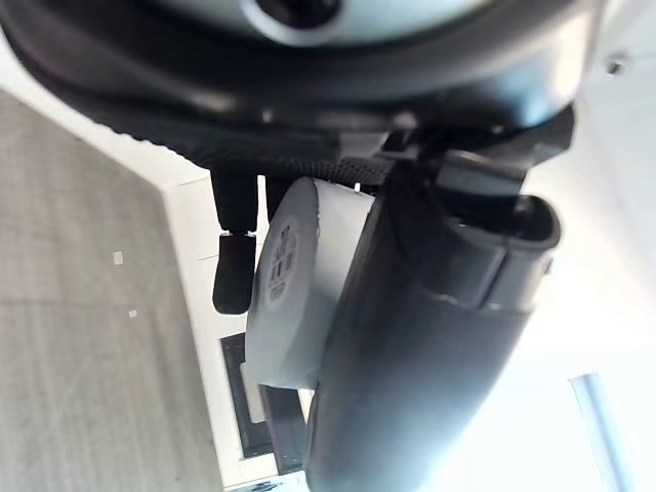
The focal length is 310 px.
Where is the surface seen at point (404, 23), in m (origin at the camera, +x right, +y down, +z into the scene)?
(0.008, -0.031, 0.041)

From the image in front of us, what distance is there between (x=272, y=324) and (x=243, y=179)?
0.06 metres

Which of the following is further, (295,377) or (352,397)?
(295,377)

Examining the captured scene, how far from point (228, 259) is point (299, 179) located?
0.179 ft

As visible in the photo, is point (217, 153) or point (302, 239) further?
point (302, 239)

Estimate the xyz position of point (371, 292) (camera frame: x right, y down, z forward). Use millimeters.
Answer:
(6, 7, 63)

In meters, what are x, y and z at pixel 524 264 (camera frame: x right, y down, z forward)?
(0.030, 0.001, 0.052)

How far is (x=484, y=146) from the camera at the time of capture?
0.175ft

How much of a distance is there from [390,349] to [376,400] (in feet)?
0.04

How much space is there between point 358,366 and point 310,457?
39mm

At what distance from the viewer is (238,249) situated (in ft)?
0.47

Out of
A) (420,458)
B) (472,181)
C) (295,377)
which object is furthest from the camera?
(295,377)

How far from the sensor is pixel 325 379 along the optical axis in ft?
0.26

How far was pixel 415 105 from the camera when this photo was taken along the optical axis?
0.155ft

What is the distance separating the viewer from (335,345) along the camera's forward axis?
7.5 centimetres

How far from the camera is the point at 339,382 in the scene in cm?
7.4

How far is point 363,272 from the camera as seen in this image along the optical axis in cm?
6.5

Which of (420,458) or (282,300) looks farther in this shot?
(282,300)

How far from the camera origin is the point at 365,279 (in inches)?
2.54

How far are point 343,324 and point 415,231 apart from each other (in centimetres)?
3.1

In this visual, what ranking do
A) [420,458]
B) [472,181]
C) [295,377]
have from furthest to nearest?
[295,377] → [420,458] → [472,181]

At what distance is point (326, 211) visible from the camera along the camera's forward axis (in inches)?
3.59
